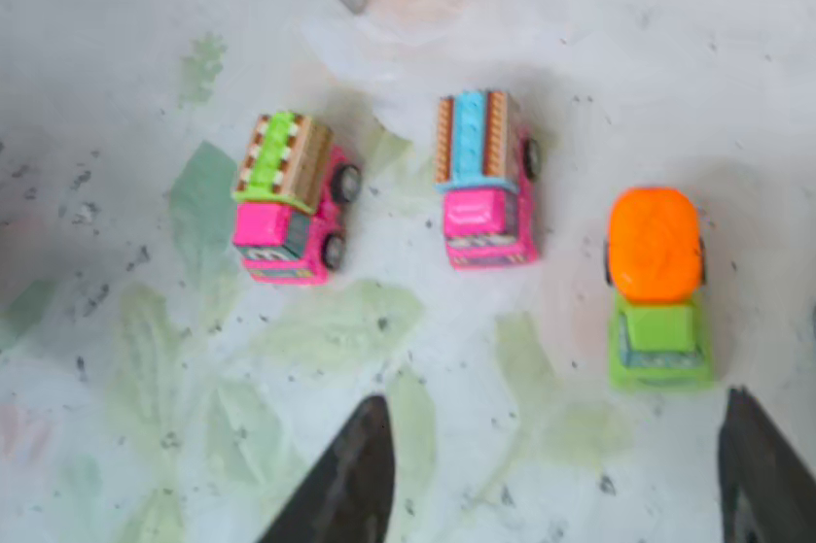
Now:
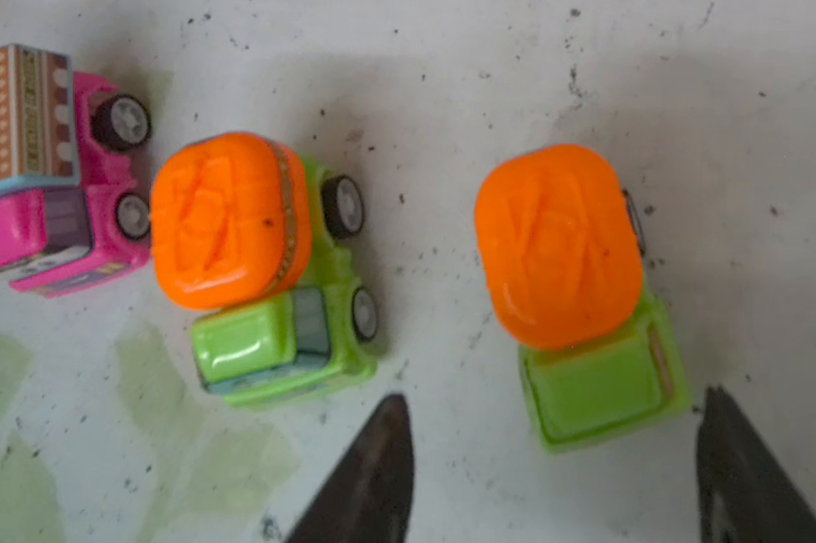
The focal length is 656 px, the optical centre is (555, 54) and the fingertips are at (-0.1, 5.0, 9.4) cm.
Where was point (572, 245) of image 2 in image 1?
out of view
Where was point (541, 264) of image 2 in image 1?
out of view
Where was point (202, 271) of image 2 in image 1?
[655, 272]
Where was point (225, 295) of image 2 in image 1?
[663, 293]
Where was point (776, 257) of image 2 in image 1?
out of view
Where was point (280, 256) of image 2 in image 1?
[694, 279]
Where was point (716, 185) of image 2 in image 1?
out of view
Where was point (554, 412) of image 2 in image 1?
out of view
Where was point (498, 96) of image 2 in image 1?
out of view
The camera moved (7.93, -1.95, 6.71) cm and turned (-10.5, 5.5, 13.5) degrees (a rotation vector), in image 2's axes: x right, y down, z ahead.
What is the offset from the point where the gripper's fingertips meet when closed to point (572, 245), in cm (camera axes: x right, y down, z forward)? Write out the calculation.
In image 1: out of view, so can't triangulate
Depth: about 10.3 cm
Right of the camera: about 0.3 cm
Down from the camera: about 2.8 cm
Offset = (right, down, depth) - fingertips = (0.3, 2.8, 10.3) - (-0.1, 5.0, 9.4) = (0.4, -2.2, 0.9) cm
Would the fingertips close on that exact spot? no
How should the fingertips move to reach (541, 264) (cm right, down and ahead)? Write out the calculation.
In image 1: out of view, so can't triangulate
Depth: about 10.3 cm
Right of the camera: about -0.2 cm
Down from the camera: about 3.1 cm
Offset = (right, down, depth) - fingertips = (-0.2, 3.1, 10.3) - (-0.1, 5.0, 9.4) = (-0.1, -1.9, 0.9) cm
Would the fingertips close on that exact spot? no
